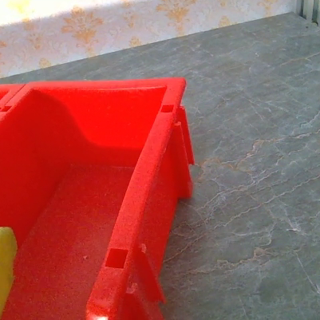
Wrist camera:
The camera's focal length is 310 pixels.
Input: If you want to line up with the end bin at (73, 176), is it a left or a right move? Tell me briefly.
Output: From the hand's current position, the end bin at (73, 176) is to the left.
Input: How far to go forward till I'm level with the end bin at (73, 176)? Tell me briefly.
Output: To be level with the end bin at (73, 176), the gripper must still advance 14.0 centimetres.
